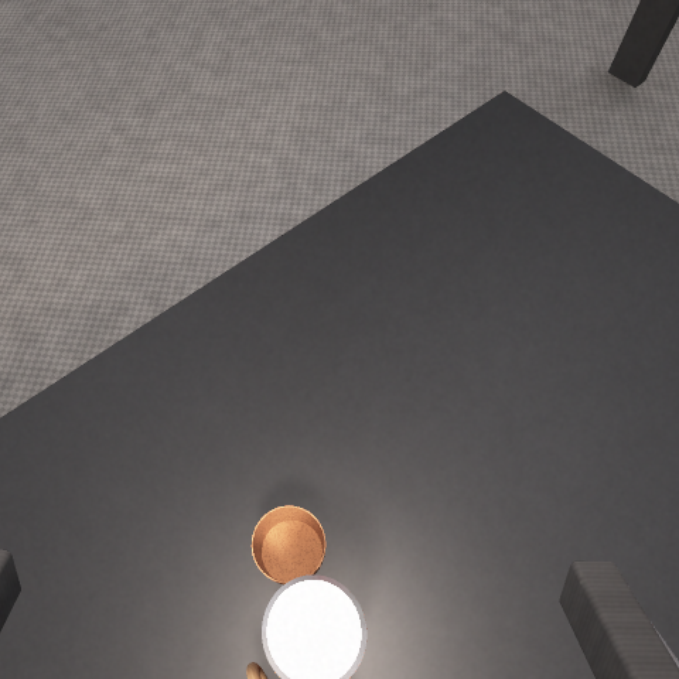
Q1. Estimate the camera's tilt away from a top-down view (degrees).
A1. About 29 deg

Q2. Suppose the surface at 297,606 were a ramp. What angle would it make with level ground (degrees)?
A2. About 0 deg

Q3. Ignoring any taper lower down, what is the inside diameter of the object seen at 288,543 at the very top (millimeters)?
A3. About 62mm

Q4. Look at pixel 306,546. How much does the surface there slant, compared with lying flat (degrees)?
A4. About 0 deg

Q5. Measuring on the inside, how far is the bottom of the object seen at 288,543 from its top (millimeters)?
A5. About 40mm

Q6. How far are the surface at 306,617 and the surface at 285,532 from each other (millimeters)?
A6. About 133mm

